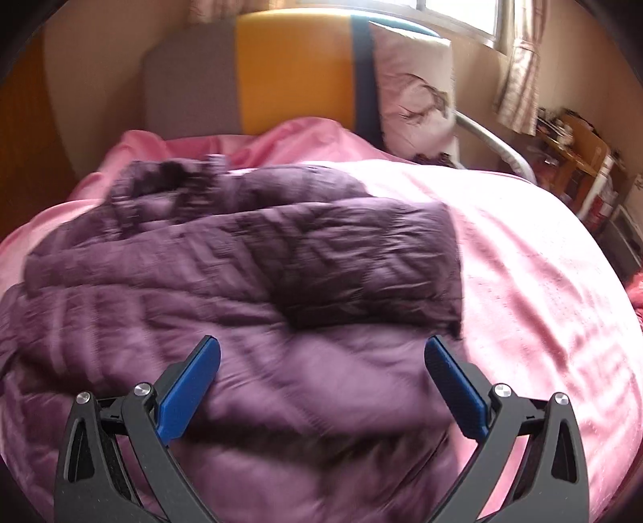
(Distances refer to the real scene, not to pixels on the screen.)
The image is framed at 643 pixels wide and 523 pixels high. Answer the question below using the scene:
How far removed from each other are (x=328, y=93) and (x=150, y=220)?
29.39 inches

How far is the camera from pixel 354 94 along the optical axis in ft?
2.24

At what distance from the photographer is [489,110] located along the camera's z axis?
37.16 inches

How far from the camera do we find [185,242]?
6.39 inches

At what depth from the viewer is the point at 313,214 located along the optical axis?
0.534 ft

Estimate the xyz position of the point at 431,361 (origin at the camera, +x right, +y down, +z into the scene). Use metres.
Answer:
(0.050, 0.042, 0.100)

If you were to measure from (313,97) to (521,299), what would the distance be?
2.642 feet

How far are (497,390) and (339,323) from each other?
9.2 centimetres

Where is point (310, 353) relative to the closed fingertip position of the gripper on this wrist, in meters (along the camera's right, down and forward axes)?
(-0.007, 0.007, -0.005)

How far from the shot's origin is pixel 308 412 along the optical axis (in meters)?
0.10

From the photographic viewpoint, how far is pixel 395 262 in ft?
0.45

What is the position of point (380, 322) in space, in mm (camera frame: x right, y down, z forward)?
(33, 29, 135)

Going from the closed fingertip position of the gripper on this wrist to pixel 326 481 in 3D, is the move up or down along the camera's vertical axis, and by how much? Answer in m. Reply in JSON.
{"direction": "down", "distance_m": 0.066}

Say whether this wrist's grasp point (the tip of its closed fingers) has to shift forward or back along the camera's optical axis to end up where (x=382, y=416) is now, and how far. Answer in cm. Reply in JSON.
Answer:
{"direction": "back", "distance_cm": 2.9}

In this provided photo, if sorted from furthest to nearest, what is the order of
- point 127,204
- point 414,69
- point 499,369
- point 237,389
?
point 414,69
point 127,204
point 499,369
point 237,389

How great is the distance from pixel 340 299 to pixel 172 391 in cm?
9.8

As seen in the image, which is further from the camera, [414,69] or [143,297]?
[414,69]

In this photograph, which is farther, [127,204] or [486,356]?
[127,204]

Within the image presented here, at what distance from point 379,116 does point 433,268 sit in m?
0.79

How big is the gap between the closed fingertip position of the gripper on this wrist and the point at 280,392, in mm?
38

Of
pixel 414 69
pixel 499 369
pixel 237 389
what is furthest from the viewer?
pixel 414 69

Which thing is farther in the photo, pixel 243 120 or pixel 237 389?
pixel 243 120

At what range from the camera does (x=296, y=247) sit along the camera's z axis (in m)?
0.15

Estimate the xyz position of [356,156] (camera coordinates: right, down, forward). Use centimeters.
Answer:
(9.5, -30.7, 62.0)

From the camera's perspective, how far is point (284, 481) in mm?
81

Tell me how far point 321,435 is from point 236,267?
111 millimetres

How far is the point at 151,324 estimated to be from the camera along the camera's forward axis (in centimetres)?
12.5
